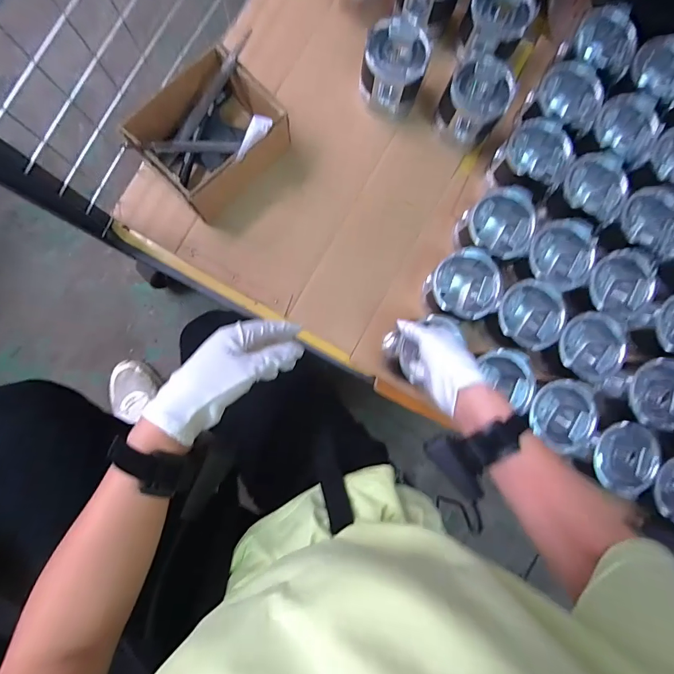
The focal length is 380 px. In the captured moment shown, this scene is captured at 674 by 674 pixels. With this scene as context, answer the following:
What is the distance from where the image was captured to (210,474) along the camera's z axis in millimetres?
363

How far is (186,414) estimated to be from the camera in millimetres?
315

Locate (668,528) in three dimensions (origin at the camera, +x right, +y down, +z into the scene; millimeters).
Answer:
(528, 304, 605)

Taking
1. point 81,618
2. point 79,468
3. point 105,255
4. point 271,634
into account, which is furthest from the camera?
point 105,255

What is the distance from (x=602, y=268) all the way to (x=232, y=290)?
0.563m

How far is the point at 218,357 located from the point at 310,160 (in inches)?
16.95

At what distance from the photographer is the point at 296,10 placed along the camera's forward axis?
0.658 metres

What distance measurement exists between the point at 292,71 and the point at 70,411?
0.613 m

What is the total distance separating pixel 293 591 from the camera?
0.255 meters

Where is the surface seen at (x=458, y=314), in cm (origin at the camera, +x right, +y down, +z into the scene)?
(17.7, -3.2, 55.3)

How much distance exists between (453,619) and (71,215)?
639mm

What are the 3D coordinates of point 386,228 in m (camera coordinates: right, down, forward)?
(0.082, -0.181, 0.636)

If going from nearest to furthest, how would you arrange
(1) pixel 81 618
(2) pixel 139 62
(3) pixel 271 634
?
(3) pixel 271 634, (1) pixel 81 618, (2) pixel 139 62

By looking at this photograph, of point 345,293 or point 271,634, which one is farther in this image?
point 345,293

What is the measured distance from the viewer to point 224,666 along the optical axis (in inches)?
8.41

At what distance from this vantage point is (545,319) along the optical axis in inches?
21.75

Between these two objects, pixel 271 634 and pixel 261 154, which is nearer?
pixel 271 634

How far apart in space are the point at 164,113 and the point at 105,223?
0.629 feet

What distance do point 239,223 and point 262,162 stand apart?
0.346ft

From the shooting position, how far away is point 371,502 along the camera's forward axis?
0.440 meters

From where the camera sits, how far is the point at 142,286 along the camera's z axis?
2.584ft

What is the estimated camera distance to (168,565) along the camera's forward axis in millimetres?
345

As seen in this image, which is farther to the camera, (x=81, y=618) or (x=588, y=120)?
(x=588, y=120)
